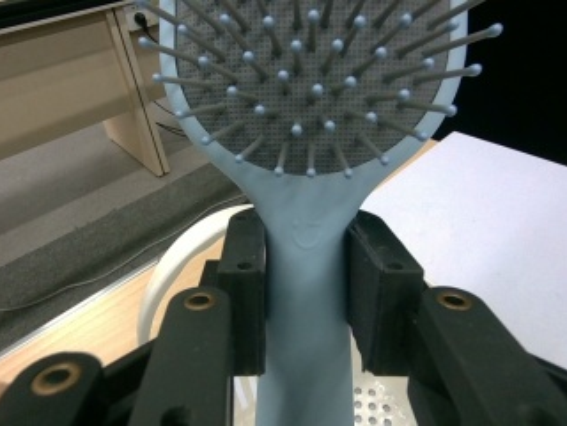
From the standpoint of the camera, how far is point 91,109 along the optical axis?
4.504 ft

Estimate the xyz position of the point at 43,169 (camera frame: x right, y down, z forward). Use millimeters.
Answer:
(-1163, -210, 1816)

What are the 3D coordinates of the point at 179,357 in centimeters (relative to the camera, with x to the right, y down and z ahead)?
(-1.6, 2.2, 5.7)

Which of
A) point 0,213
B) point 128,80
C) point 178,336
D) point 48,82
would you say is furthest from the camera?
point 0,213

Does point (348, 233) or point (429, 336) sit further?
point (348, 233)

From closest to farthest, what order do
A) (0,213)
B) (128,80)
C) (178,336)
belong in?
1. (178,336)
2. (128,80)
3. (0,213)

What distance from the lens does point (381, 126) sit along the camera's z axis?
0.08m

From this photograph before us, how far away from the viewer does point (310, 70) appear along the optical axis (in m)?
0.08

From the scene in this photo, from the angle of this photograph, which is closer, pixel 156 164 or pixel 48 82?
pixel 48 82

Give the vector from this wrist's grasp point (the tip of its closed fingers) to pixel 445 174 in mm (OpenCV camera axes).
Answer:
(169, -49, 308)

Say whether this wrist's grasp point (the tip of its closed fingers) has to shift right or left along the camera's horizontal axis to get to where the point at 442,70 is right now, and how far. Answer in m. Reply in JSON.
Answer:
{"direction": "right", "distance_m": 0.028}

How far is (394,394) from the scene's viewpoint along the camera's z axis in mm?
244

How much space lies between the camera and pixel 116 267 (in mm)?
1307

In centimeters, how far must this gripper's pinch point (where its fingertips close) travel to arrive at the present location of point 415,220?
28.3

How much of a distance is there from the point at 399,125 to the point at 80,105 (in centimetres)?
150.8

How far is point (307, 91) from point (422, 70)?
2.4 cm

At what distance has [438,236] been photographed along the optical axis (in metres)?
0.35

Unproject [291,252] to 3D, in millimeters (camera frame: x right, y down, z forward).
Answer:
(2, 10, 92)

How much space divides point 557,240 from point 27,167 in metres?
2.14

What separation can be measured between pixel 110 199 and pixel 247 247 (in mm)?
1681

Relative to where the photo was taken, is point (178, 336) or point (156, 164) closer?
point (178, 336)

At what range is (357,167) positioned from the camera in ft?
0.28

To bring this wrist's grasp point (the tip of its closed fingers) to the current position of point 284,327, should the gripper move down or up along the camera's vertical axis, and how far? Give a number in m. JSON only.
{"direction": "down", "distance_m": 0.021}

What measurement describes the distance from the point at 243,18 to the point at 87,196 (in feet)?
5.77

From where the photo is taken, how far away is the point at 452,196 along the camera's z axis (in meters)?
0.39

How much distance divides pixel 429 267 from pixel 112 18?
1.36 m

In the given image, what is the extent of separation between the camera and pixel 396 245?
0.09 meters
